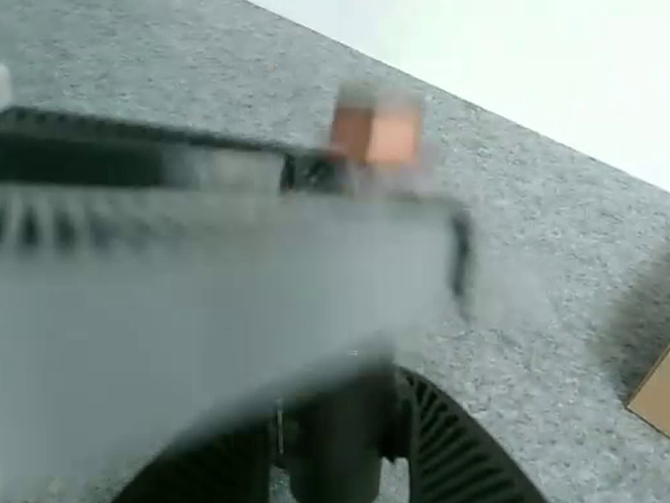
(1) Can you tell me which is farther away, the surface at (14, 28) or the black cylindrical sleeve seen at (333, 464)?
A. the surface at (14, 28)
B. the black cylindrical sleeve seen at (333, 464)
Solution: A
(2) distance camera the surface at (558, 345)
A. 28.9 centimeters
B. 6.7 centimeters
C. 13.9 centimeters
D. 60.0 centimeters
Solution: A
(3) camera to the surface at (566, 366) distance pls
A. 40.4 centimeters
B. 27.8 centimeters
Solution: B
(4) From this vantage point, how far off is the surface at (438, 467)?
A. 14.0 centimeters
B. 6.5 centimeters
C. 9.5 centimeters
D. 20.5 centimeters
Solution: C
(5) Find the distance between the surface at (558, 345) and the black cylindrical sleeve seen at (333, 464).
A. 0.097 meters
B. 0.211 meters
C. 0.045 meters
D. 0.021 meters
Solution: B
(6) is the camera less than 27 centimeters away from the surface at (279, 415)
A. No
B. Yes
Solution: B
